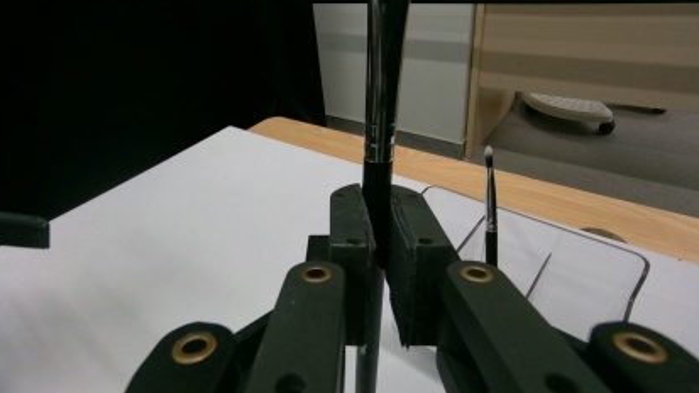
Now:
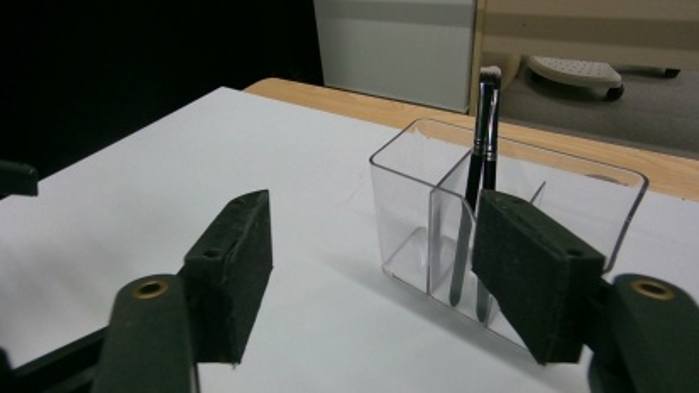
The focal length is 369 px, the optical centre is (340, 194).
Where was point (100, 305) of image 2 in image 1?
[116, 360]
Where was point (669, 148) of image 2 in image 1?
[660, 183]
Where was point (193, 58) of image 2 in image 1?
[197, 88]
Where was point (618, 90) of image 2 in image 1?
[610, 126]
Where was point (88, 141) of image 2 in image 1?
[91, 169]
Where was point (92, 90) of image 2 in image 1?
[97, 120]
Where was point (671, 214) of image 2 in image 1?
[668, 275]
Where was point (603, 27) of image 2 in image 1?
[594, 68]
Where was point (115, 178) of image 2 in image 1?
[125, 221]
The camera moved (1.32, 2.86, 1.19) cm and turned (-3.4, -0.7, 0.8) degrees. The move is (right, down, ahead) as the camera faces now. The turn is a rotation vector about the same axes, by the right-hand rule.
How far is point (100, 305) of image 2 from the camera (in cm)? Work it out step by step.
Same point in image 1: (116, 360)
Lens distortion: small
Corrected for the turn = (116, 360) rotated by (3.4, 0.7, -0.8) degrees = (130, 336)
Shift in y = 336 - 305 = 31 px
Pixels from centre = 336 - 194 = 142 px
Depth = (focal length * move down - pixels from centre * move ahead) / shift = (369 * 2.86 - 142 * 1.19) / 31 = (1055.34 - 168.98) / 31 = 886.36 / 31 = 28.6 cm
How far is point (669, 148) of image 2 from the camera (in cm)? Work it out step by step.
Same point in image 1: (660, 183)
Lens distortion: small
Corrected for the turn = (660, 183) rotated by (3.4, 0.7, -0.8) degrees = (669, 156)
Shift in y = 156 - 148 = 8 px, too small to triangulate
Depth: about 126.5 cm
